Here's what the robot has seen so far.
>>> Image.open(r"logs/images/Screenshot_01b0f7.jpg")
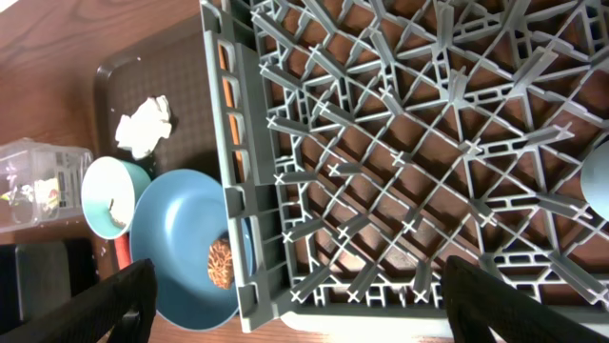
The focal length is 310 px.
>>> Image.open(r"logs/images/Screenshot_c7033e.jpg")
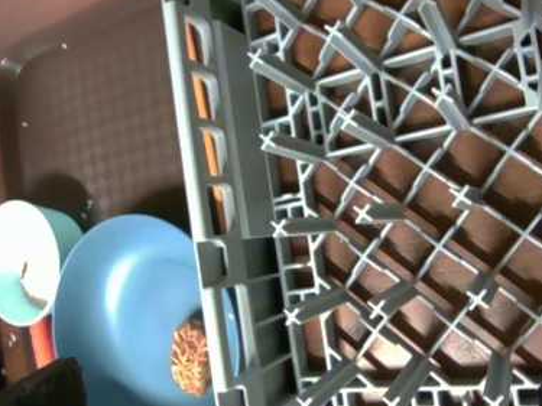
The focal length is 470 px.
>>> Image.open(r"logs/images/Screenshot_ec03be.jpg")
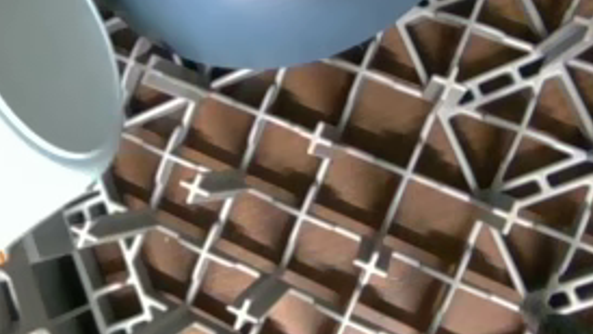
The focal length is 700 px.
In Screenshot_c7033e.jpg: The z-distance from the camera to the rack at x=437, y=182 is 31.8 centimetres.
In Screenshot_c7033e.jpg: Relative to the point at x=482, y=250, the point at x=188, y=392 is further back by 9.5 centimetres.
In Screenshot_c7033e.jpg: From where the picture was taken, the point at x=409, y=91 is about 31.7 centimetres away.
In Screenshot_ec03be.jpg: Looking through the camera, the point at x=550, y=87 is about 34.6 centimetres away.
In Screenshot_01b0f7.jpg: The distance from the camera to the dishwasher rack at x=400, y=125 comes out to 32.2 centimetres.
